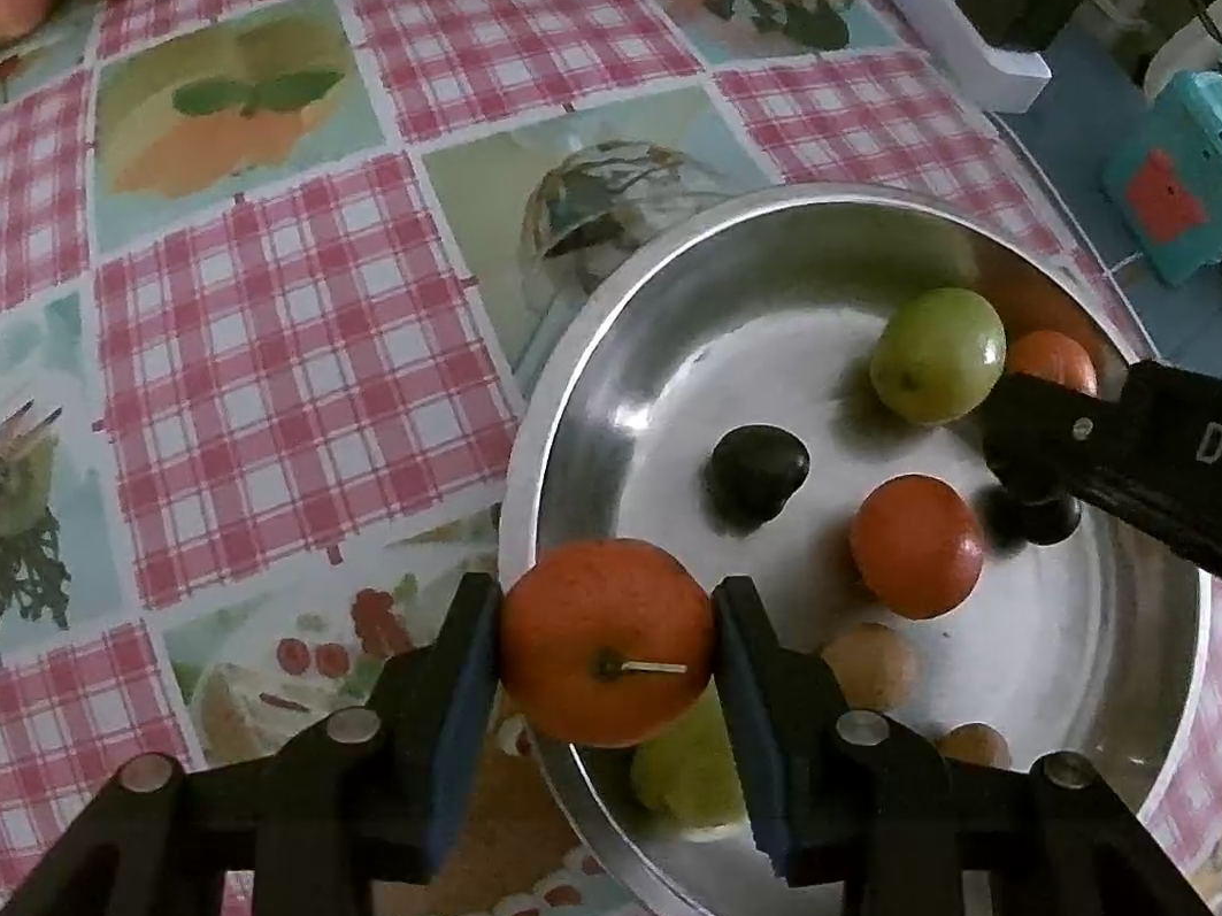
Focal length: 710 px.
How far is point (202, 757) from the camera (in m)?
0.155
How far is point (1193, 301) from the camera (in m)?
0.272
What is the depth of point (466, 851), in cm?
15.6
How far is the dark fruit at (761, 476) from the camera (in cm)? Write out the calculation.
True size ~ 2.5 cm
Edge pixels: (719, 443), (789, 498)
Apparent size = sqrt((789 - 719)**2 + (498 - 443)**2) = 89 px
Depth = focal length * true size / apparent size = 710 * 2.5 / 89 = 19.9 cm
